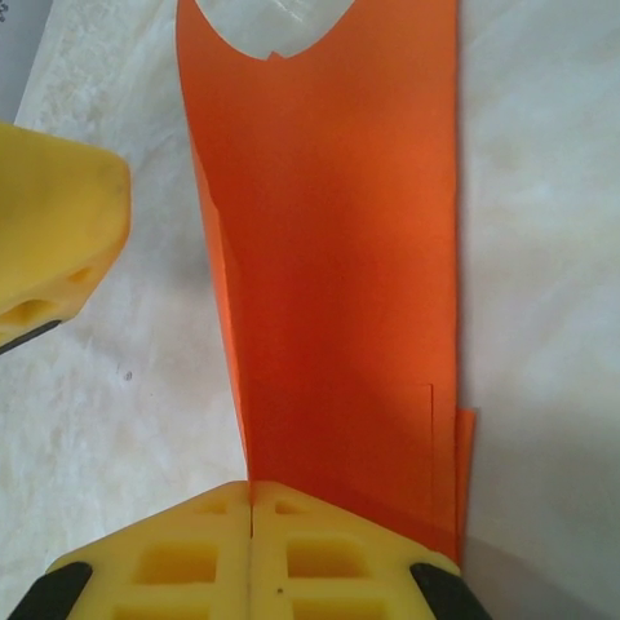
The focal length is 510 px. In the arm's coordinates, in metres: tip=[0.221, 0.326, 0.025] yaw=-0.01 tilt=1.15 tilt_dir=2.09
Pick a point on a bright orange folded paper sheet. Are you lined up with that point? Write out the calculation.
Bright orange folded paper sheet: at (336, 258)
Spot straight below the gripper: (317, 512)
Offset right in the picture ~ 0.013 m
Offset up in the picture ~ 0.052 m
Picture right, in the arm's axes = (cos(yaw), sin(yaw)) = (cos(-0.01), sin(-0.01)) = (1.000, -0.010)
Picture up, in the arm's axes = (-sin(yaw), cos(yaw)) = (0.010, 1.000)
Move = offset right * picture right + offset up * picture up = 0.013 * (1.000, -0.010) + 0.052 * (0.010, 1.000) = (0.014, 0.052) m
Goal = tip + move = (0.221, 0.326) + (0.014, 0.052) = (0.235, 0.378) m
Length of the move = sqrt(0.014**2 + 0.052**2) = 0.054 m
Lined up (within 0.02 m)? 0.054 >= 0.02, so no
